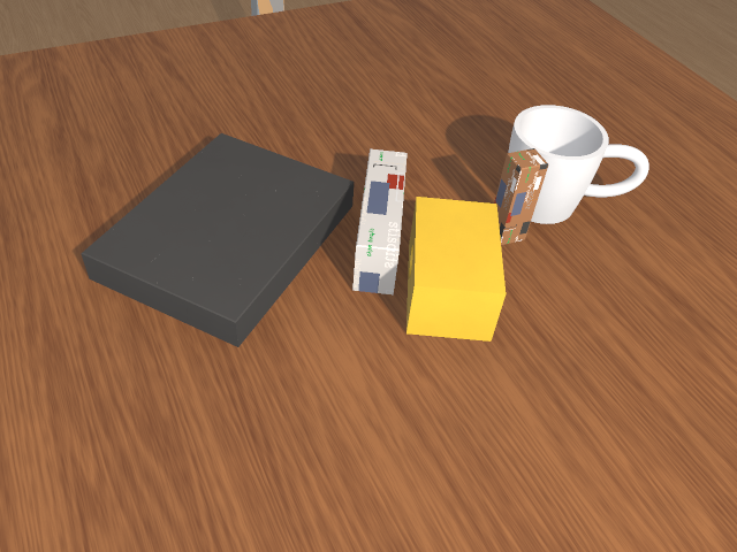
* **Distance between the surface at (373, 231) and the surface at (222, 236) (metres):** 0.11
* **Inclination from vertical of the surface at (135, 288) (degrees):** 0
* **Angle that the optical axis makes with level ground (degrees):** 46
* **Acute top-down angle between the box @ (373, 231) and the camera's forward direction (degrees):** 1
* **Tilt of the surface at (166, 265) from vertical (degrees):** 90
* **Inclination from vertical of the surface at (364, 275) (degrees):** 0
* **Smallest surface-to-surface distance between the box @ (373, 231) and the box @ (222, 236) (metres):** 0.01
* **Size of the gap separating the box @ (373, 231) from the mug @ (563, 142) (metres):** 0.08
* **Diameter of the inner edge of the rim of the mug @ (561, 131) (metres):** 0.06
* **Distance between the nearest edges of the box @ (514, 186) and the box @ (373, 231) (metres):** 0.07
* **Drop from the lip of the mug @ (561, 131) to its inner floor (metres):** 0.06
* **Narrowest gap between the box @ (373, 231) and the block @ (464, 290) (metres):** 0.01
